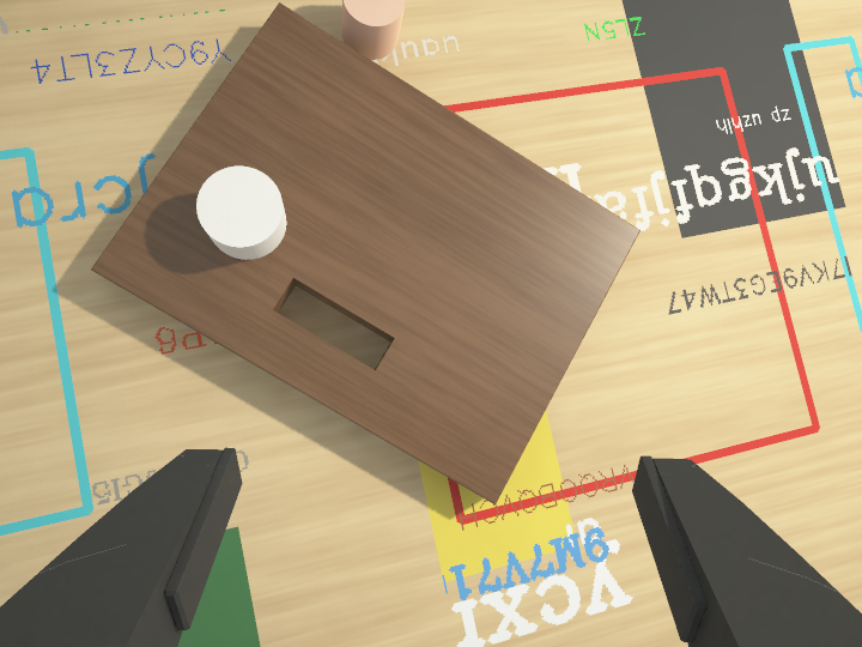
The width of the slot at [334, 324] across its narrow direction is 13mm.
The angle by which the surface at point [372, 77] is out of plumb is 90 degrees.
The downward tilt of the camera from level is 79 degrees.
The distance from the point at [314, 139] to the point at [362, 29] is 43mm.
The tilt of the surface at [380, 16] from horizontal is 0 degrees.
